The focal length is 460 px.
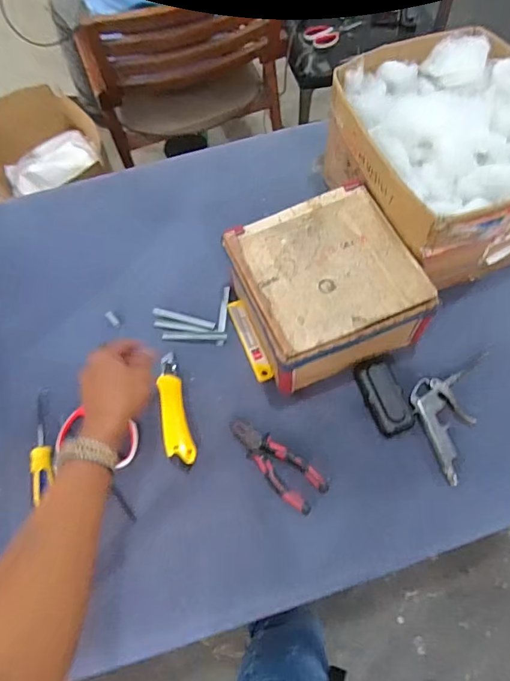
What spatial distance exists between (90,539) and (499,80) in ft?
2.472

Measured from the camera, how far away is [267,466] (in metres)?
0.611

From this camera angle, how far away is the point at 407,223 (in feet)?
1.917

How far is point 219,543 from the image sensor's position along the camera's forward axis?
588 mm

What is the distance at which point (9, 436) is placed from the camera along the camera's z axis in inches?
25.30

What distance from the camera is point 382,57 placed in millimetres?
689

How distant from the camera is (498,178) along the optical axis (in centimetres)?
58.9

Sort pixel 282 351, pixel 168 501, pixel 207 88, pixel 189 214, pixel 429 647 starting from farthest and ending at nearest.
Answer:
pixel 207 88
pixel 429 647
pixel 189 214
pixel 168 501
pixel 282 351

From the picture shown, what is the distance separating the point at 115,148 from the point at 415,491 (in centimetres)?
130.5

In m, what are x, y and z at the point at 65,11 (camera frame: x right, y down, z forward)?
(-0.638, -1.104, 1.533)

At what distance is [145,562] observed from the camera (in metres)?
0.588

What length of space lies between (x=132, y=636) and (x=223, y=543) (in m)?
0.152

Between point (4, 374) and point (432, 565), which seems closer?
point (4, 374)

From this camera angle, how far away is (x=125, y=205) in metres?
0.853

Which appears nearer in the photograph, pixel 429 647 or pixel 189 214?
pixel 189 214

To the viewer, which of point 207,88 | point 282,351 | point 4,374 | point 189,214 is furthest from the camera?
point 207,88

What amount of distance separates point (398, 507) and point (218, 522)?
0.775 ft

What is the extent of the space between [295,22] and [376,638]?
5.867 feet

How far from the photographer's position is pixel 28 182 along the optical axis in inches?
57.66

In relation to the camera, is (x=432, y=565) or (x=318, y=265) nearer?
(x=318, y=265)

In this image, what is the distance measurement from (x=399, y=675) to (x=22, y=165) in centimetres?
183.5

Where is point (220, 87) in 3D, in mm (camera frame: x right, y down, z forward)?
(-106, -776, 1403)

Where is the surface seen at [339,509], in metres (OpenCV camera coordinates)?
(0.109, 0.219, 0.592)
